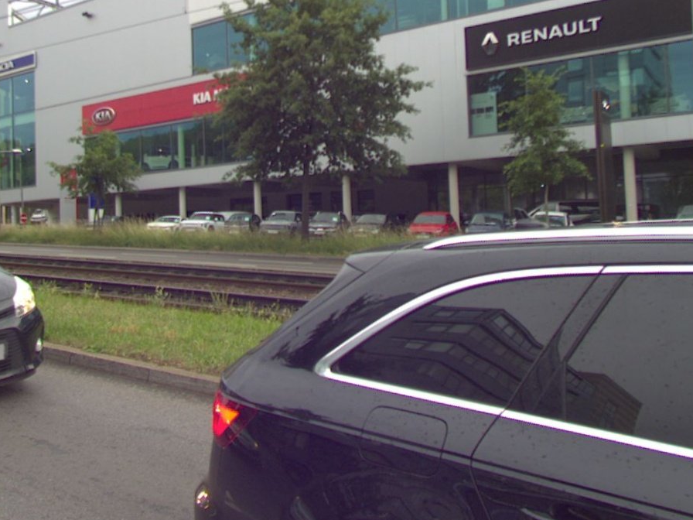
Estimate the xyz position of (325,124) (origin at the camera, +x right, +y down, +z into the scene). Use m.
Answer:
(-0.80, -4.71, 27.36)

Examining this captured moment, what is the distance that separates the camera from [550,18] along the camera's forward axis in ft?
114

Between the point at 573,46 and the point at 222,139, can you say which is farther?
the point at 573,46

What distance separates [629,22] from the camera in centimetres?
3306

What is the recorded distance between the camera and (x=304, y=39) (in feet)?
85.7

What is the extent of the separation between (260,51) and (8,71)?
34037mm

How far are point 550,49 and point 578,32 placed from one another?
4.43ft

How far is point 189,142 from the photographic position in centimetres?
5885

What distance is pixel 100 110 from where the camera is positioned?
50.2 meters

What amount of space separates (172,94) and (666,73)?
27615 millimetres

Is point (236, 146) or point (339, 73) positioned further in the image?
point (236, 146)

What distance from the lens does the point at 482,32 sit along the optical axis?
36.3m

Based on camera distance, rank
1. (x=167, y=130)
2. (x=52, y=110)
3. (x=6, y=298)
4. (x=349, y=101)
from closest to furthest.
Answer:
(x=6, y=298) < (x=349, y=101) < (x=167, y=130) < (x=52, y=110)

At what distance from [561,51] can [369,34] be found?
948 centimetres

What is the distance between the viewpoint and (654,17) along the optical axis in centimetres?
3259

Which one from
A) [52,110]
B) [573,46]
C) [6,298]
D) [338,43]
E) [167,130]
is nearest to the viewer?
[6,298]

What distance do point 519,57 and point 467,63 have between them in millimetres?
2385

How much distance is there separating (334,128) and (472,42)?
38.1ft

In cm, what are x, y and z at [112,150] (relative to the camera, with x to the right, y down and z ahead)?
(-1146, -516, 3645)

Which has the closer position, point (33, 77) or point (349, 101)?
point (349, 101)

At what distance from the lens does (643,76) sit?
83.0m

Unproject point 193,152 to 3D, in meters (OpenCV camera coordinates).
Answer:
(-12.08, -8.18, 59.51)

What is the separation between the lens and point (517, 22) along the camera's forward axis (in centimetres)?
3535
